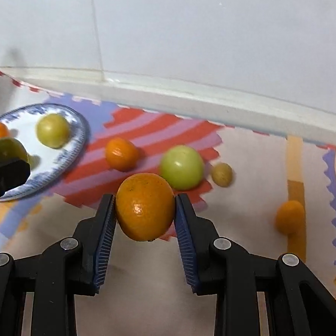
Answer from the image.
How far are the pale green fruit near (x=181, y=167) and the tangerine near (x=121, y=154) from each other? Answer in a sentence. In the real scene, the pale green fruit near (x=181, y=167) and the tangerine near (x=121, y=154) are separated by 7.2 cm, point to point.
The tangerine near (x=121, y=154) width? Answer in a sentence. The width across the tangerine near (x=121, y=154) works out to 4.4 cm.
